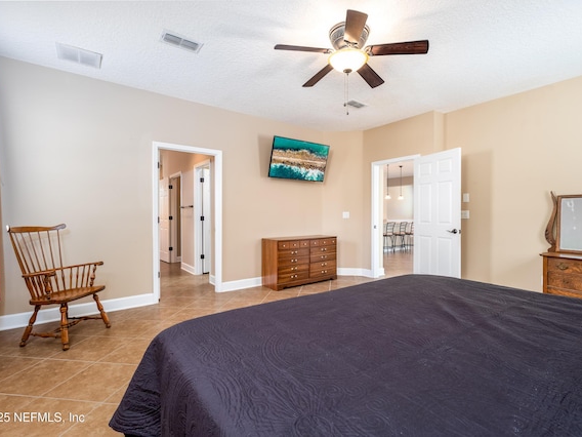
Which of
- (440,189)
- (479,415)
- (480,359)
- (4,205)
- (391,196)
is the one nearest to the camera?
(479,415)

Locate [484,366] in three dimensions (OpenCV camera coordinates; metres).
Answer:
(0.60, 0.46, 0.85)

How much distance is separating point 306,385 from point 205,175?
4.89 m

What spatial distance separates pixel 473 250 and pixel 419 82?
2.36 m

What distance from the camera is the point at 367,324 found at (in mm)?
1222

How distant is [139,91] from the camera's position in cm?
355

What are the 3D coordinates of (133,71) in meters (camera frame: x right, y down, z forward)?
(-1.68, -1.57, 3.10)

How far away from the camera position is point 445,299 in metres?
1.56

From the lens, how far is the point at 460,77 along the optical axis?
306 cm

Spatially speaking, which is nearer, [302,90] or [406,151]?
[302,90]

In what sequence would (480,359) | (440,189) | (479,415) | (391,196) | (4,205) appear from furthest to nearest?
(391,196) > (440,189) > (4,205) > (480,359) > (479,415)

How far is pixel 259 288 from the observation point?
14.3ft

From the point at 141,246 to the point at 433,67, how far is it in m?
3.87

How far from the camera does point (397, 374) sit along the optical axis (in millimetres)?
828

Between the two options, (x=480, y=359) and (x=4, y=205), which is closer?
(x=480, y=359)

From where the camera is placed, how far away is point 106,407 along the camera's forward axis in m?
1.72

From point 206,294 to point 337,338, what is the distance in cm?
324

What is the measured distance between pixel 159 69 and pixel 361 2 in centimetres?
215

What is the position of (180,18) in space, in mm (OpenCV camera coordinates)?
(-857, -1559, 2250)

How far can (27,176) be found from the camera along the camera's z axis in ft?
9.74

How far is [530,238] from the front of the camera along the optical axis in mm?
3315

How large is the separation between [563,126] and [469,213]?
1.38m

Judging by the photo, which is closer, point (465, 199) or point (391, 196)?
point (465, 199)
